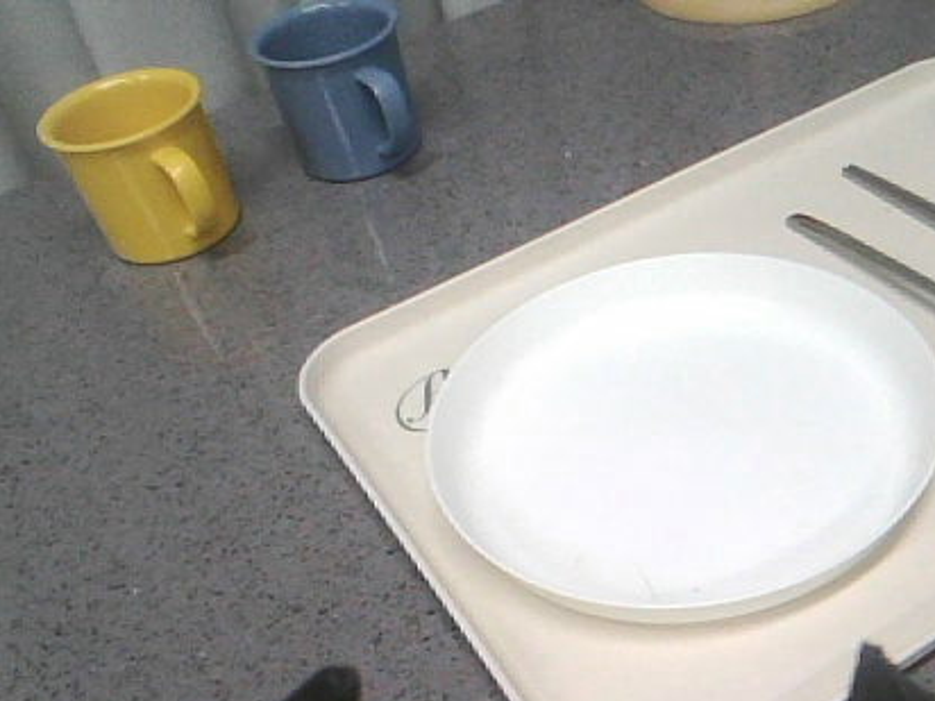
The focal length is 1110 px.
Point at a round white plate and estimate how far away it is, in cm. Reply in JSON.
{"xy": [684, 436], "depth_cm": 40.8}
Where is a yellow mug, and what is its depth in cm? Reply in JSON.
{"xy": [132, 137], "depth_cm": 49.9}
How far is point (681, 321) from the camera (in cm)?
45.4
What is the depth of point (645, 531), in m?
0.379
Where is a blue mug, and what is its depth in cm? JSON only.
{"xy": [330, 57], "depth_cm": 53.2}
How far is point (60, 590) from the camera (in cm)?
40.3
